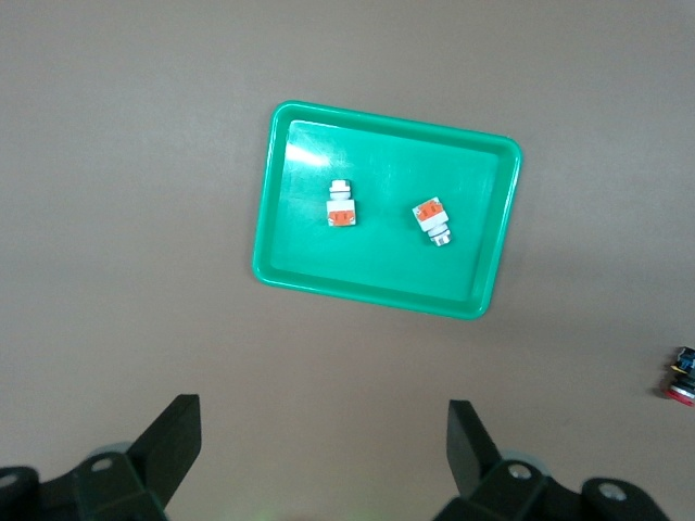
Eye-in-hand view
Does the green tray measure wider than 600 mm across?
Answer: No.
